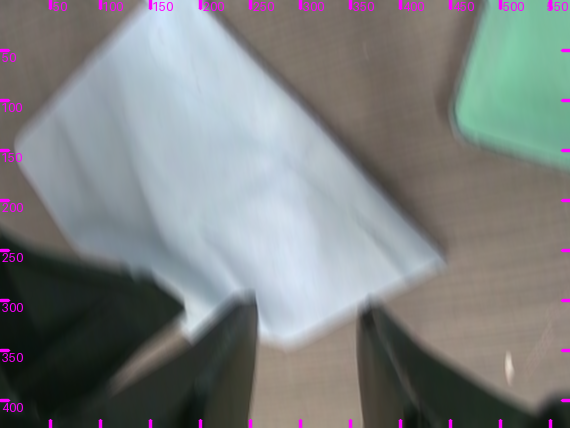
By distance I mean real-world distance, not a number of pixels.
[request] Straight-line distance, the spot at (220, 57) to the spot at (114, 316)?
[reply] 3.9in
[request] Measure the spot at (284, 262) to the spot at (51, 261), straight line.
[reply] 3.2in
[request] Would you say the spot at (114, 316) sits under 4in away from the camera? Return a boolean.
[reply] false
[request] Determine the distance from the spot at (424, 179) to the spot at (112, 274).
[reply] 4.5in
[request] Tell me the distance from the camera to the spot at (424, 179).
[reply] 7.3in
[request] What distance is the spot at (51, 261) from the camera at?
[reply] 7.0in
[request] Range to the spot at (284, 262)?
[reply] 8.4in
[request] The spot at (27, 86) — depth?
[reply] 9.1in
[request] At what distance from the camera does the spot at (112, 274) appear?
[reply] 7.9in
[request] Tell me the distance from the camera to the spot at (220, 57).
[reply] 7.8in
